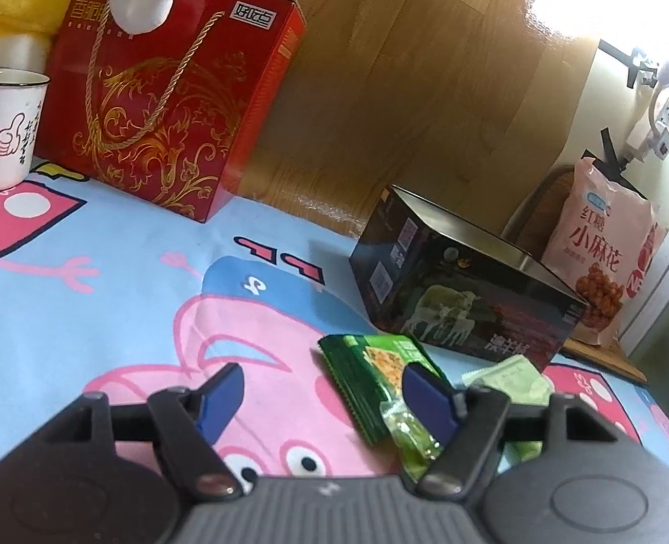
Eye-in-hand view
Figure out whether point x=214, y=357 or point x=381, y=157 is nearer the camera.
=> point x=214, y=357
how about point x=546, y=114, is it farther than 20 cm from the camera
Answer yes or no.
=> yes
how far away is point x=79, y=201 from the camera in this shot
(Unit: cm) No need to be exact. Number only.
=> 24
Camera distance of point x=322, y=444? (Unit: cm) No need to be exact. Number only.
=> 17
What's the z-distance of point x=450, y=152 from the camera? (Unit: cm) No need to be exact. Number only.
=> 43
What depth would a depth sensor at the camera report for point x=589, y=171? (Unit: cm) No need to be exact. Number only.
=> 43
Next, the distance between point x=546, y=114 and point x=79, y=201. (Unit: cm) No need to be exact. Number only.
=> 51
